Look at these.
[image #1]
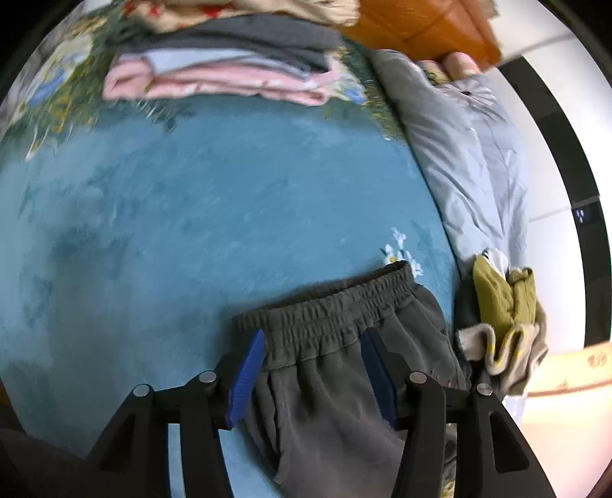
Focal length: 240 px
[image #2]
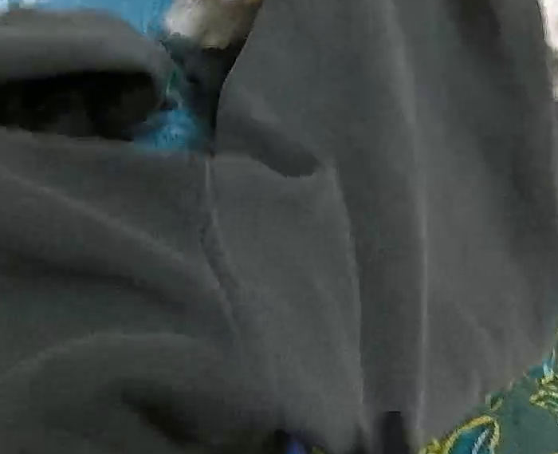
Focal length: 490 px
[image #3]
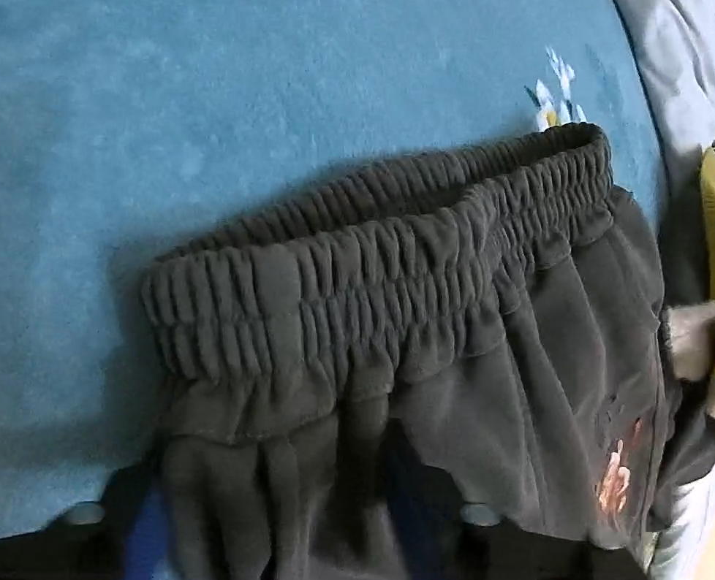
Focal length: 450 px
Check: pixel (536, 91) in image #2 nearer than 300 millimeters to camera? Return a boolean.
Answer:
True
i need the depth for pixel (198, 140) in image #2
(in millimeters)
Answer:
It's roughly 289 millimeters from the lens.
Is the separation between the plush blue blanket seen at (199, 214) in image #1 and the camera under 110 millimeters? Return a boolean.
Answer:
False
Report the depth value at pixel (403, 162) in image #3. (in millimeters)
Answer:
Close to 159 millimeters.
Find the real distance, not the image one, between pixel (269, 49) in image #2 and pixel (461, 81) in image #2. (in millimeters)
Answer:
Somewhere around 83 millimeters.
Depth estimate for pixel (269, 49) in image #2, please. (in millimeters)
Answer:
It's 189 millimeters away.
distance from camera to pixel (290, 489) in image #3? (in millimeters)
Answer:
It's roughly 109 millimeters from the lens.
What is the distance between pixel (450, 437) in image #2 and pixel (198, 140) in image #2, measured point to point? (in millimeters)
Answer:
225 millimeters
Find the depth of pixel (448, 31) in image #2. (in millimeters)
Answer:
The camera is 202 millimeters from pixel (448, 31) in image #2.
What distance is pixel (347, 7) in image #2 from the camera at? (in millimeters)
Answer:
The camera is 185 millimeters from pixel (347, 7) in image #2.
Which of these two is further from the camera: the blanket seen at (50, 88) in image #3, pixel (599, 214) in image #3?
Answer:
Pixel (599, 214) in image #3, by depth.
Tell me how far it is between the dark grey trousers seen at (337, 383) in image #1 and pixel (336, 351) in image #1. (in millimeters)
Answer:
~29 millimeters
